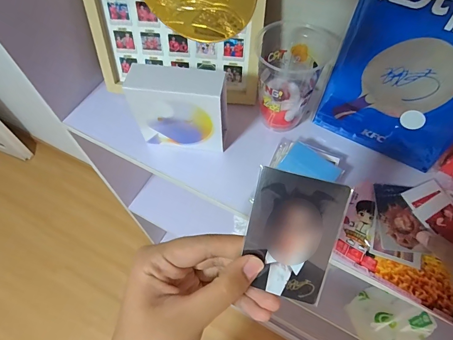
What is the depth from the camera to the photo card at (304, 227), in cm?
19.7
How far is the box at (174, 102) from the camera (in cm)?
38.4
